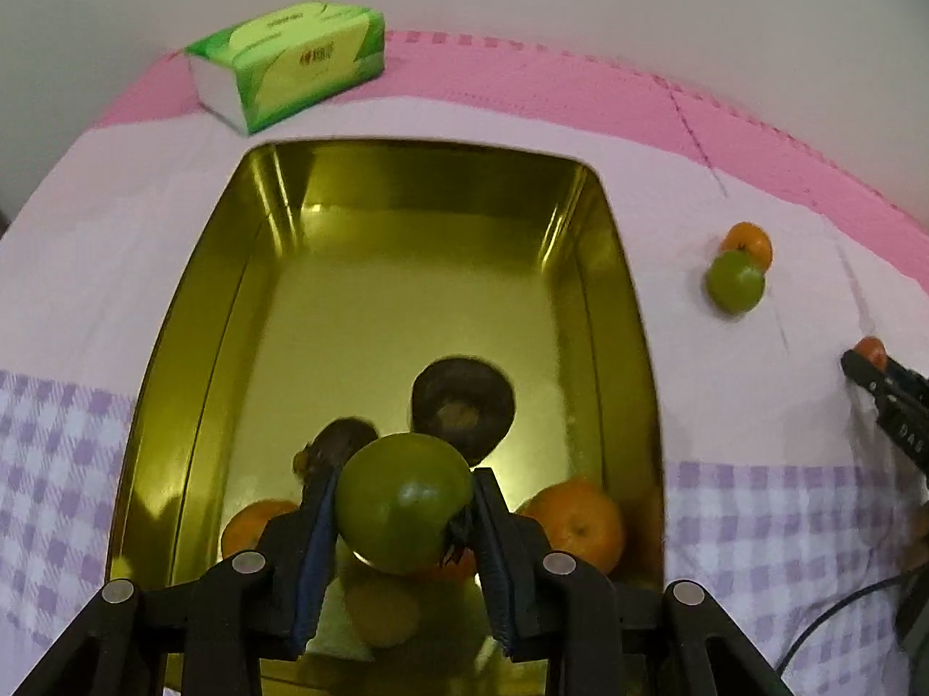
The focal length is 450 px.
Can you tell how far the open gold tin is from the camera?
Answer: 8.7 inches
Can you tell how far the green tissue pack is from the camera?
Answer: 9.9 inches
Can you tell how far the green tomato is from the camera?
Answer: 3.8 inches
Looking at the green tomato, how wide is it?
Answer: 1.1 inches
